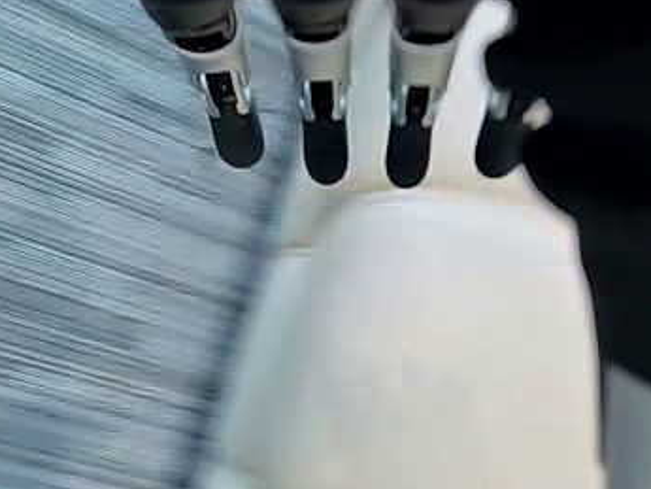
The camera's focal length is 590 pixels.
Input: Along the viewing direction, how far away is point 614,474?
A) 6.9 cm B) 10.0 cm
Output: A)
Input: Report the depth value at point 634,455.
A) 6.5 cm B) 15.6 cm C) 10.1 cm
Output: A)
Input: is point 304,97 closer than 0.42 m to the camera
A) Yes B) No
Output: A)
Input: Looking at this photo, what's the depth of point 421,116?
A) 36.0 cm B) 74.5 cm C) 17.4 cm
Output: C)
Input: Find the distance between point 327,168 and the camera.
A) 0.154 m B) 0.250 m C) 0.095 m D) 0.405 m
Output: B)
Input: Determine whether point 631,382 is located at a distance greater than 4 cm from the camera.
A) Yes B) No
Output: A)
